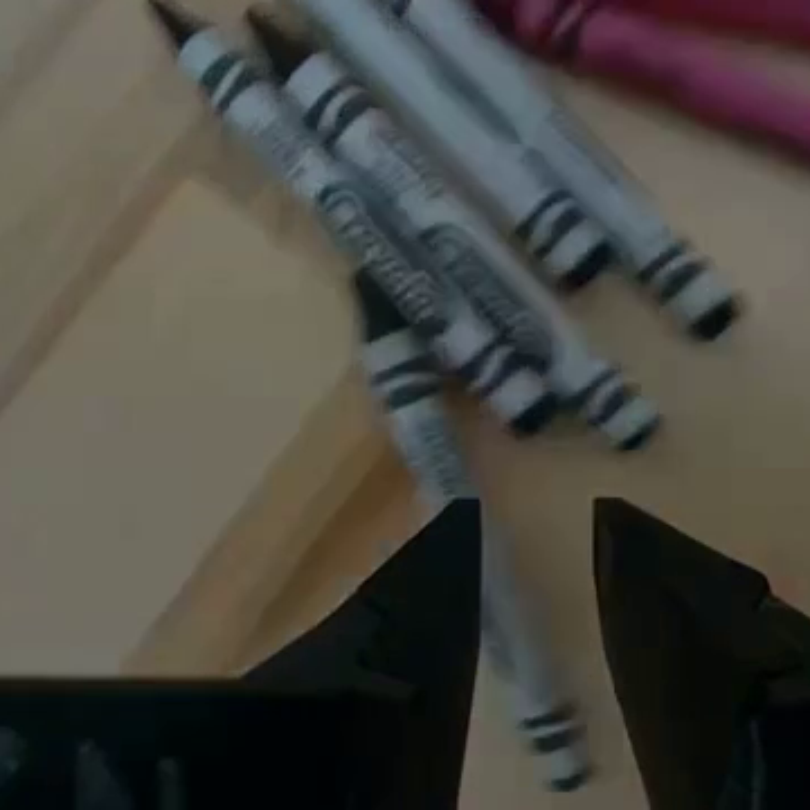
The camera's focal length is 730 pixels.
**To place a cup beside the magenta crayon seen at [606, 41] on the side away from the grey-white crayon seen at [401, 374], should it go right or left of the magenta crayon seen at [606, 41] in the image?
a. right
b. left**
a

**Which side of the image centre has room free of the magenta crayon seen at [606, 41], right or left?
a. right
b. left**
b

